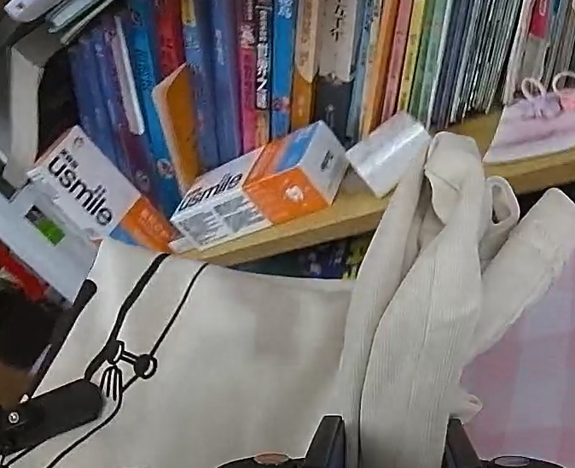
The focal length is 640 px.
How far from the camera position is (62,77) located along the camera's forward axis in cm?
54.3

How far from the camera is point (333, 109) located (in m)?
0.454

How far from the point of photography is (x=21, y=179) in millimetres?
594

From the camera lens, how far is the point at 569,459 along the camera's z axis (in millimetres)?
234

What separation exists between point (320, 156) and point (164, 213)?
0.691 feet

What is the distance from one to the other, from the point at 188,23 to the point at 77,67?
0.482 ft

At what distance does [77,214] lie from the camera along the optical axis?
54.4cm

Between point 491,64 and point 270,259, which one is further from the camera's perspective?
point 270,259

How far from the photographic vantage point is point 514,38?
34.3 centimetres

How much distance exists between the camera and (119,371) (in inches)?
9.81

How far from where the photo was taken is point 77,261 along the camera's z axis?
2.075ft

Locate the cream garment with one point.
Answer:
[236,345]

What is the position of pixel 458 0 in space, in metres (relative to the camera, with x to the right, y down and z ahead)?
(0.096, -0.139, 0.347)

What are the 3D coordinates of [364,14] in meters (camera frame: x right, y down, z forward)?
(0.046, -0.141, 0.392)

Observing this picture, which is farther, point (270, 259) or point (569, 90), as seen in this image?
point (270, 259)

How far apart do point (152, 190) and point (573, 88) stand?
1.258ft

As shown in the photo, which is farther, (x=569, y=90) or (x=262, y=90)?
(x=262, y=90)

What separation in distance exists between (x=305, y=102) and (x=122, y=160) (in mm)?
208
